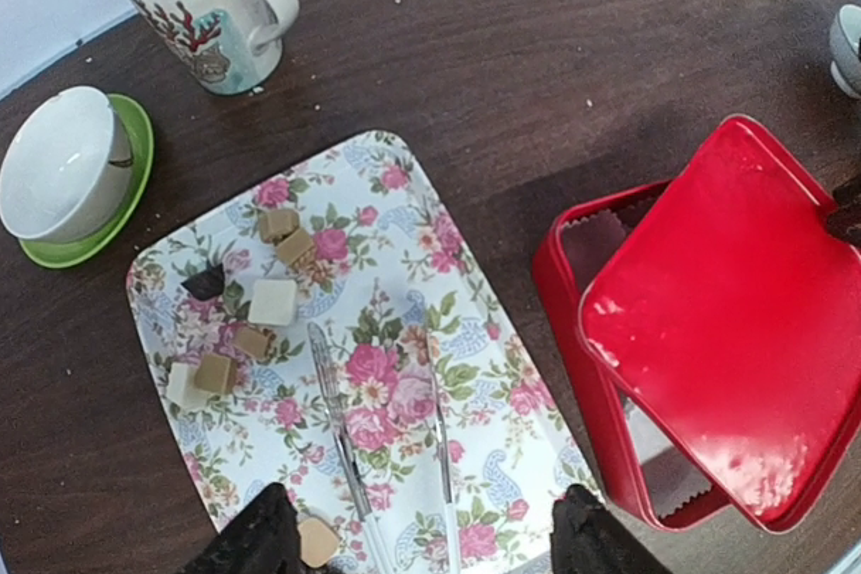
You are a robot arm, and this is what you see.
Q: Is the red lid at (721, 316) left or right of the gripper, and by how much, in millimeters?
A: right 153mm
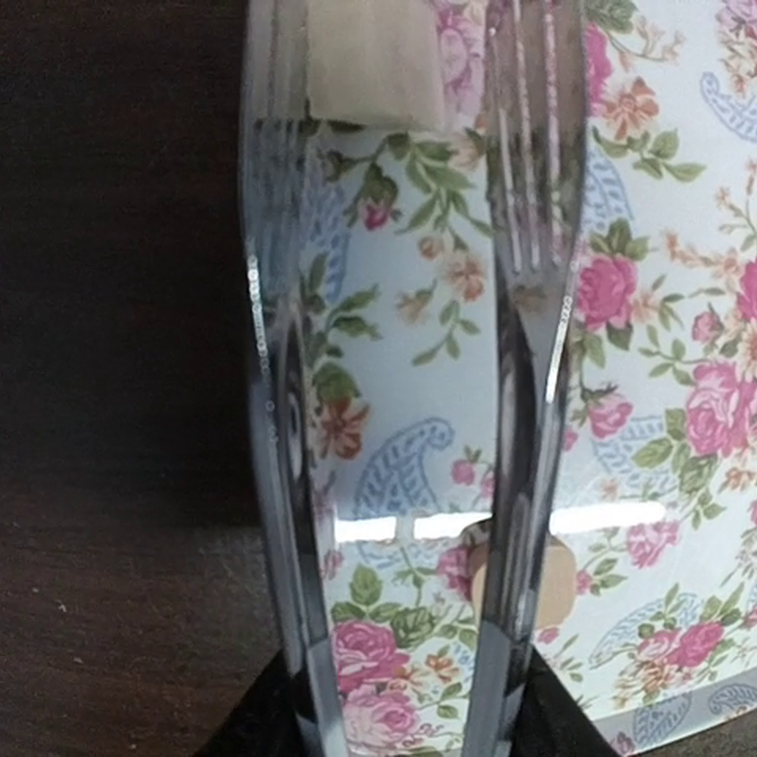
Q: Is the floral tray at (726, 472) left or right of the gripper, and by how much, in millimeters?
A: right 94mm
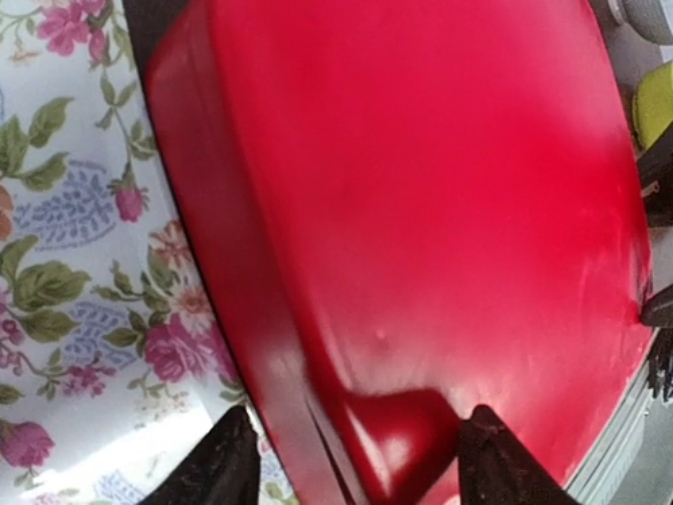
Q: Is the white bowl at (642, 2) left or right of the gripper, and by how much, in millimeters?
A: right 258mm
